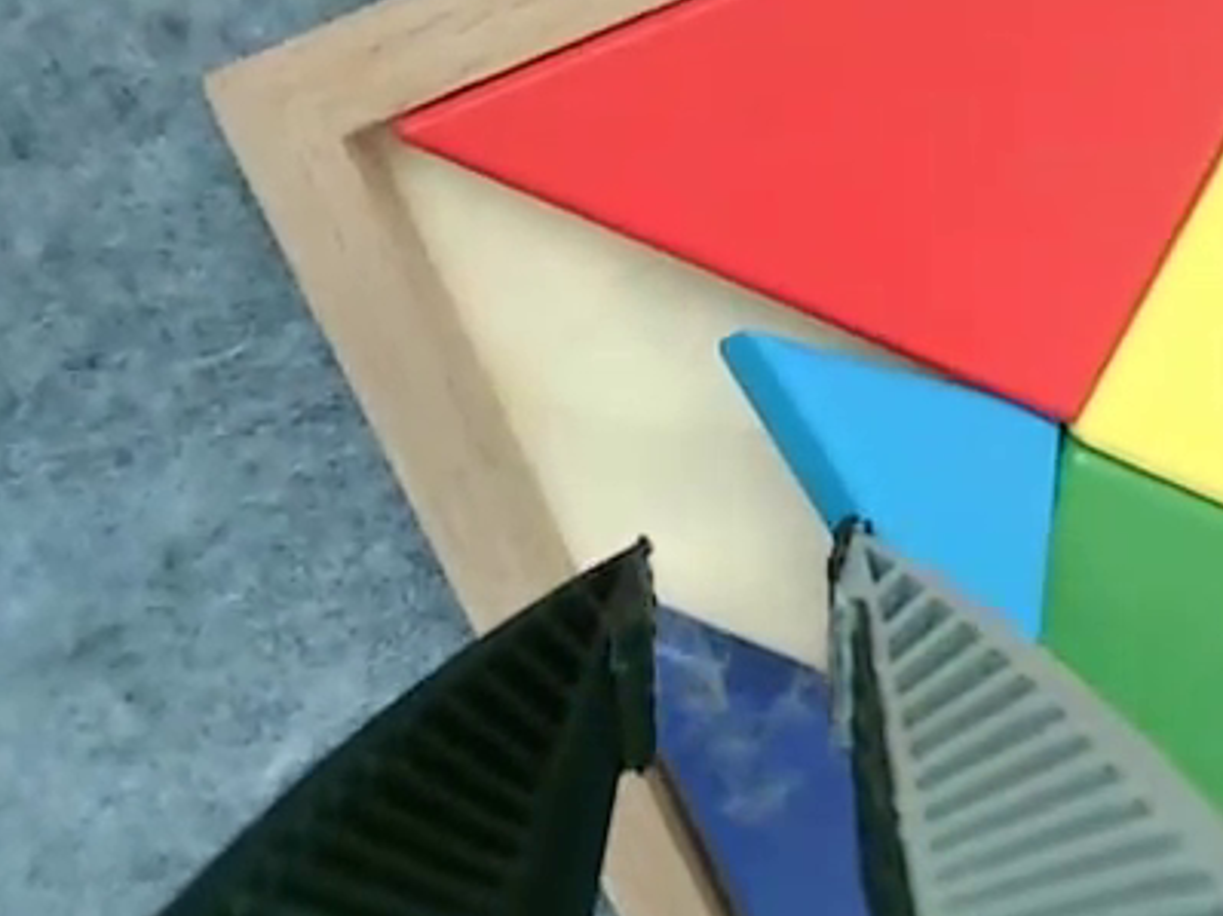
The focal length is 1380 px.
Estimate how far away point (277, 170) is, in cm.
12.6
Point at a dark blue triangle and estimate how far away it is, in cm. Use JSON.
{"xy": [783, 810], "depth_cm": 14.8}
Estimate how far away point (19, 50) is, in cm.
13.2
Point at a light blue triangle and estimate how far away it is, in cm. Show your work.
Position in the image: (927, 461)
Endpoints: (724, 358), (1049, 536)
Size in pixels = sqrt((1049 - 724)^2 + (536 - 358)^2) = 371 px
Real size: about 3.6 cm
Depth = focal length * real size / size in pixels = 1380 * 3.6 / 371 = 13.4 cm
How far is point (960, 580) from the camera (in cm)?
13.4
